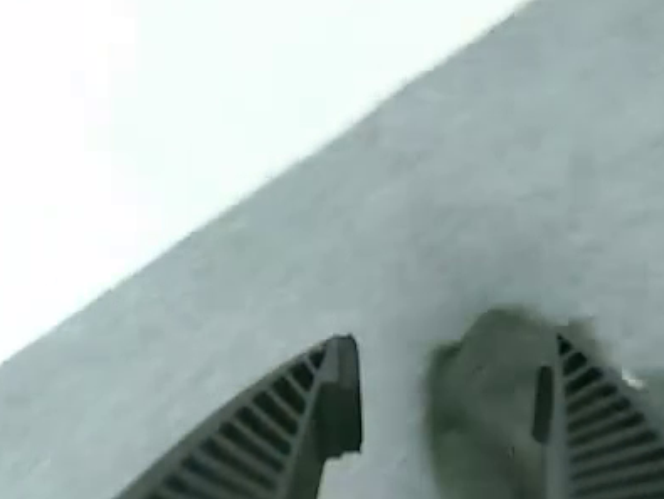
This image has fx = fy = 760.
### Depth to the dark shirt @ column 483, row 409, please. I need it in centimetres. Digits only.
32.6

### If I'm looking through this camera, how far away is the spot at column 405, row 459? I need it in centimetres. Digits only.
36.8

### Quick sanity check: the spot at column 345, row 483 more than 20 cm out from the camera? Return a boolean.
true

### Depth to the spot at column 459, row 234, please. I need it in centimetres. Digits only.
43.3

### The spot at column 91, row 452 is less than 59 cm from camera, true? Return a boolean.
true

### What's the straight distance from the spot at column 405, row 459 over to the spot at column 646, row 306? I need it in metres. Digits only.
0.145

